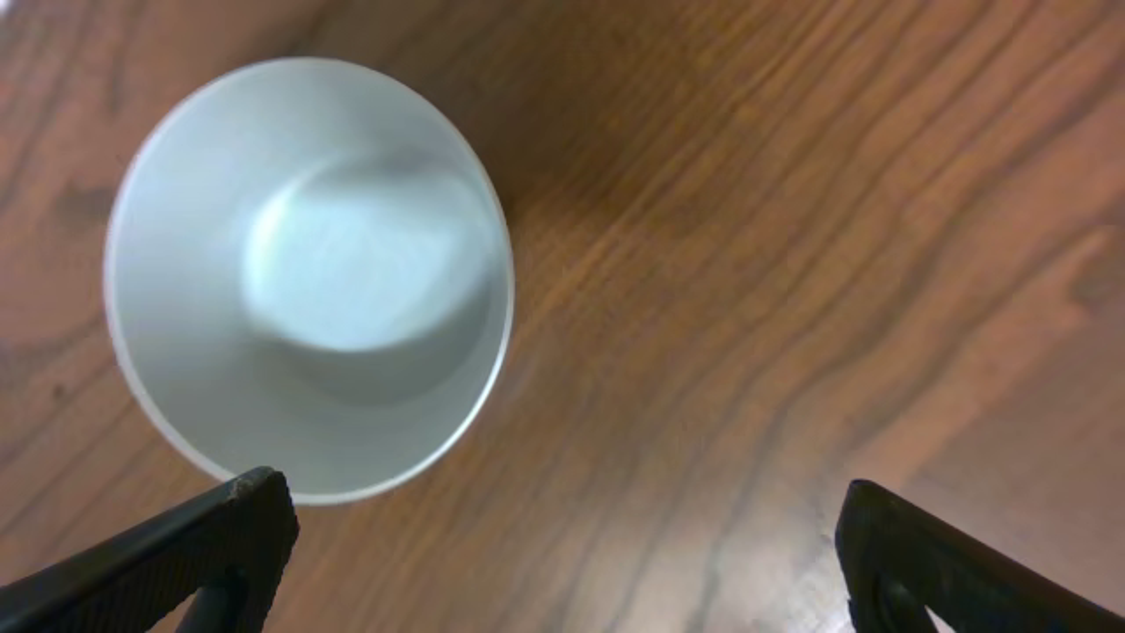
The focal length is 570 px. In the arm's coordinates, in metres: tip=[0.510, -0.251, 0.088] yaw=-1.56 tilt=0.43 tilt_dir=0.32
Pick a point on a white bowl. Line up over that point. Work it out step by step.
White bowl: pixel (310, 278)
Where the gripper would land: (598, 413)
Error right in the picture ≈ -0.102 m
Error up in the picture ≈ 0.045 m
Picture right, in the arm's axes = (cos(yaw), sin(yaw)) = (cos(-1.56), sin(-1.56)) = (0.011, -1.000)
Picture up, in the arm's axes = (-sin(yaw), cos(yaw)) = (1.000, 0.011)
Move = error right × picture right + error up × picture up = -0.102 × (0.011, -1.000) + 0.045 × (1.000, 0.011) = (0.044, 0.102) m
New position = tip + move = (0.510, -0.251) + (0.044, 0.102) = (0.554, -0.149) m
Distance to move = √(0.044² + 0.102²) = 0.111 m
Lined up already (within 0.02 m)? 0.111 ≥ 0.02, so no
